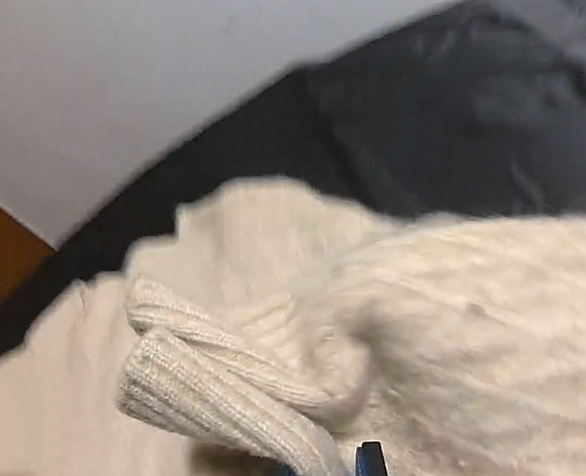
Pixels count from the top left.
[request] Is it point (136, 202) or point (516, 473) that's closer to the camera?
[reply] The closer one is point (516, 473).
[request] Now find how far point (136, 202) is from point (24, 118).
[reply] Straight line: 136cm.
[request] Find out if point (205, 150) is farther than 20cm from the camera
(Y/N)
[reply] Y.
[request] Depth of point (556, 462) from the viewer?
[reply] About 14cm.
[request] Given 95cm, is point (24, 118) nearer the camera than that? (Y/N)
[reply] N.
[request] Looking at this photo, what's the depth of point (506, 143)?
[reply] The camera is 25cm from point (506, 143).
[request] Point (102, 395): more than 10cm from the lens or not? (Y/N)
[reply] Y.
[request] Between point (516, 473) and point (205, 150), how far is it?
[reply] Around 43cm.
